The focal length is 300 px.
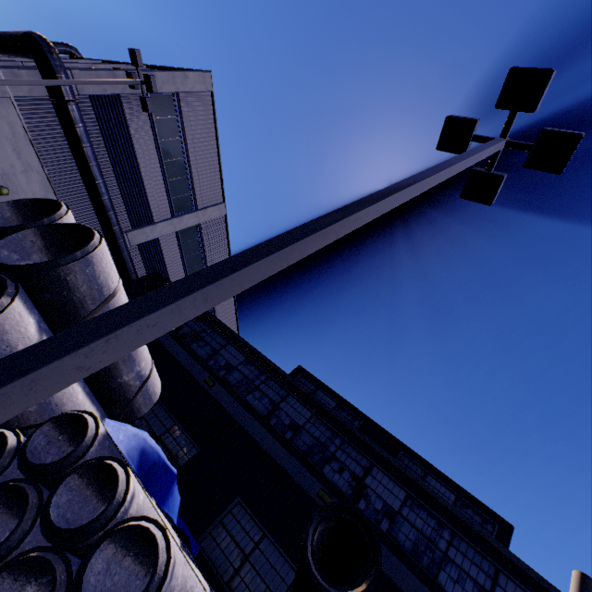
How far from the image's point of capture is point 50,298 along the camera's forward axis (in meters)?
5.91

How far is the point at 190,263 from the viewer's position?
914 inches

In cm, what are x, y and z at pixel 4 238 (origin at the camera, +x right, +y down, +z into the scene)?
(-615, -122, 623)

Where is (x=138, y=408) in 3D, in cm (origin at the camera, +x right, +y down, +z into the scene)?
(-472, 336, 886)

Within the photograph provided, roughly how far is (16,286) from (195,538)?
778cm

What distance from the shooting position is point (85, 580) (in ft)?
11.0

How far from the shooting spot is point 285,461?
9836mm

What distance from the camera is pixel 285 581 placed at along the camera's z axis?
7.68 metres

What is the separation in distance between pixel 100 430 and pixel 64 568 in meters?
1.72

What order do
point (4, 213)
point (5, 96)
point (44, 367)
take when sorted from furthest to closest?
point (5, 96)
point (4, 213)
point (44, 367)

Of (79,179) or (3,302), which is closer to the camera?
(3,302)

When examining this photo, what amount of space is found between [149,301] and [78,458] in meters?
4.41

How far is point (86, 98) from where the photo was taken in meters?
14.3

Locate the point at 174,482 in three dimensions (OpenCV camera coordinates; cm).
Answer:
(-253, 387, 615)

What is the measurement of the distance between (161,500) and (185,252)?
1899cm

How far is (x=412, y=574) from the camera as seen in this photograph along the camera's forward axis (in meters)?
7.78

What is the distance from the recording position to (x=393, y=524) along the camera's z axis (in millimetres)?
8742

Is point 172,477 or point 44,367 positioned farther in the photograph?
point 172,477

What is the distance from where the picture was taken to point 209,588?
19.3 feet

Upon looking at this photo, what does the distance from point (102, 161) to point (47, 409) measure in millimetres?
14925

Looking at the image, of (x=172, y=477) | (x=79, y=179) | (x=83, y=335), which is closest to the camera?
(x=83, y=335)

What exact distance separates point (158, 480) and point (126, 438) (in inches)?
45.8

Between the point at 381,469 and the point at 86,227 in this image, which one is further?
the point at 381,469
